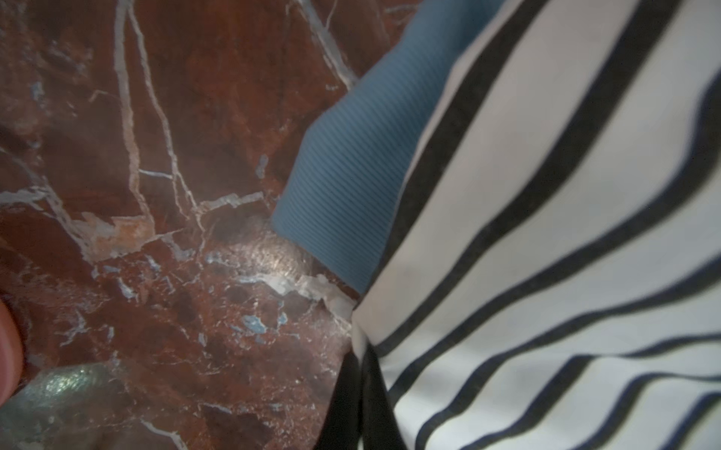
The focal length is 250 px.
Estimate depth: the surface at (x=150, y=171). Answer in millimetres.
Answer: 97
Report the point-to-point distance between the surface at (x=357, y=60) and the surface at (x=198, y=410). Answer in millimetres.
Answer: 166
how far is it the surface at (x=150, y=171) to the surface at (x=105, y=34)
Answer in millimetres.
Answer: 43
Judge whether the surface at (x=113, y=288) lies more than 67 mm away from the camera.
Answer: Yes.
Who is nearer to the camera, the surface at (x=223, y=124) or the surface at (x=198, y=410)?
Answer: surface at (x=223, y=124)
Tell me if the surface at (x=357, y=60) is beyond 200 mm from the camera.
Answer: No.
